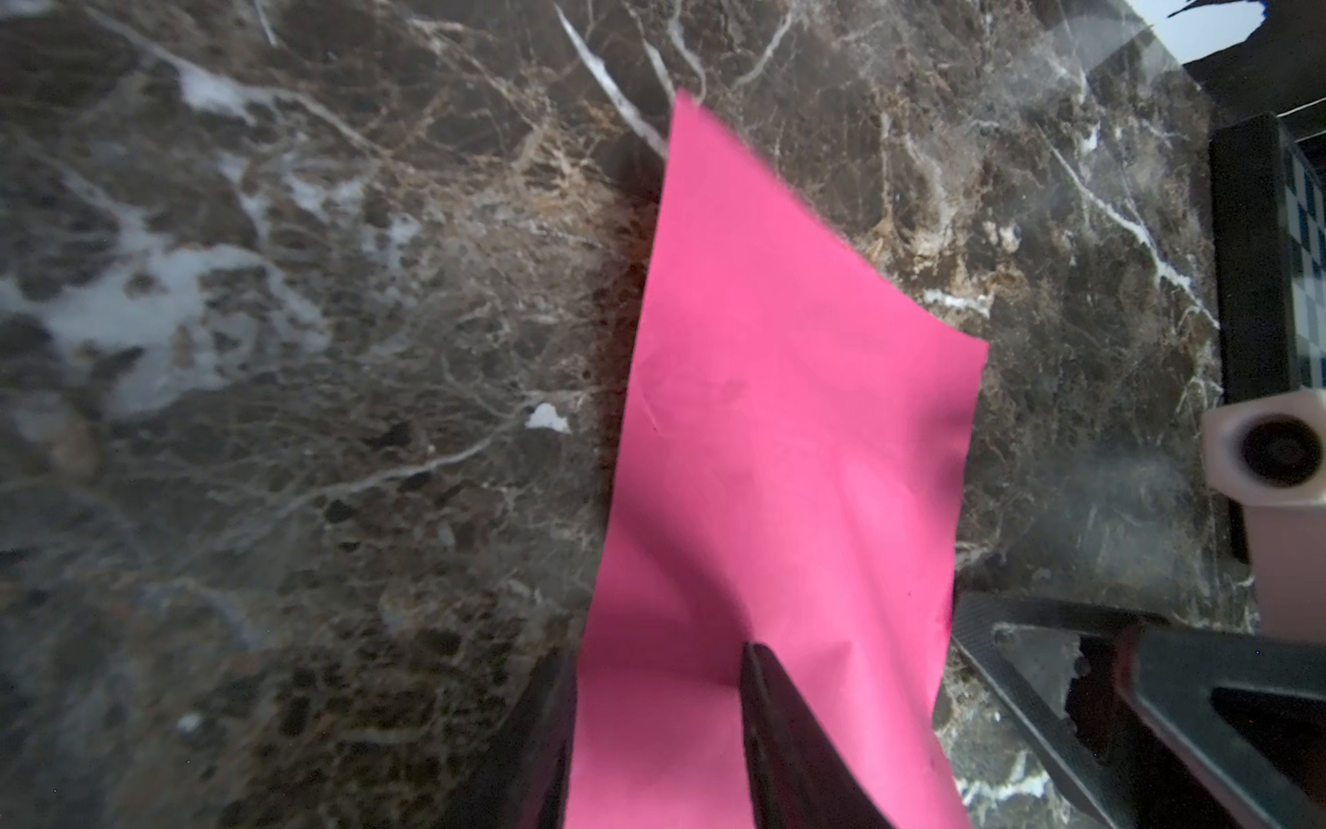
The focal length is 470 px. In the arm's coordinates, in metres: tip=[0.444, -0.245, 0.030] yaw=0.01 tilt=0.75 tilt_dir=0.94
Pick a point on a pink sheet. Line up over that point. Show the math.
Pink sheet: at (803, 392)
Spot straight below the gripper: (631, 648)
Offset right in the picture ~ 0.052 m
Offset up in the picture ~ 0.055 m
Picture right, in the arm's axes = (cos(yaw), sin(yaw)) = (cos(0.01), sin(0.01)) = (1.000, 0.010)
Picture up, in the arm's axes = (-sin(yaw), cos(yaw)) = (-0.010, 1.000)
Move = offset right * picture right + offset up * picture up = 0.052 * (1.000, 0.010) + 0.055 * (-0.010, 1.000) = (0.051, 0.056) m
Goal = tip + move = (0.444, -0.245) + (0.051, 0.056) = (0.495, -0.189) m
Distance to move = sqrt(0.051**2 + 0.056**2) = 0.076 m
Already lined up (within 0.02 m)? 0.076 >= 0.02, so no
